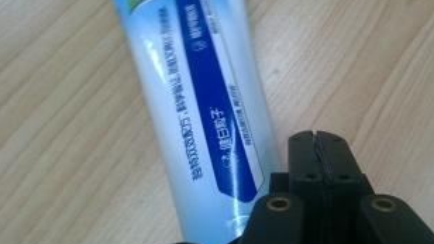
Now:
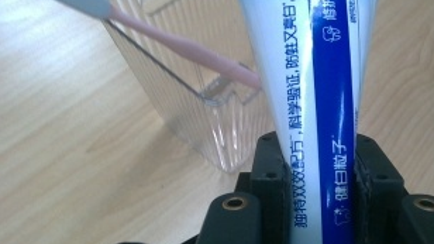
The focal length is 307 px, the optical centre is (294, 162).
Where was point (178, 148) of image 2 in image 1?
out of view
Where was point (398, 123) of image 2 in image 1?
out of view
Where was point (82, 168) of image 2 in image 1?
out of view
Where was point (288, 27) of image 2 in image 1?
moved
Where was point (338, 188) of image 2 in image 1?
moved
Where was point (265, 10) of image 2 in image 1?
moved
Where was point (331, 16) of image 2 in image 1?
moved
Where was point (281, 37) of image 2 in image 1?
moved
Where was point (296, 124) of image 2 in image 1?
moved
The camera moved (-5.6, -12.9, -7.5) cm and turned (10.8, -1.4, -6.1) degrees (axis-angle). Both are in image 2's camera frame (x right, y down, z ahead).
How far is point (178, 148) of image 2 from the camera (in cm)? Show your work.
Match in image 1: out of view, so can't triangulate
Depth by eye ~ 26.1 cm
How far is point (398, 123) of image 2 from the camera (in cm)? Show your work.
Match in image 1: out of view, so can't triangulate
Depth by eye ~ 30.0 cm
